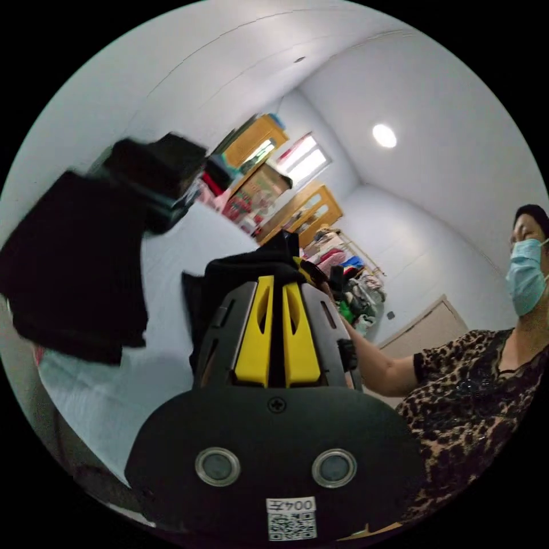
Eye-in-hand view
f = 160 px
viewer distance to the surface at 143,343:
1 ft.
depth of the surface at 374,203:
12 ft.
Distance (the surface at 179,266, the surface at 143,343):
1 ft.
sensor-to-surface at 314,218 distance:
14 ft.
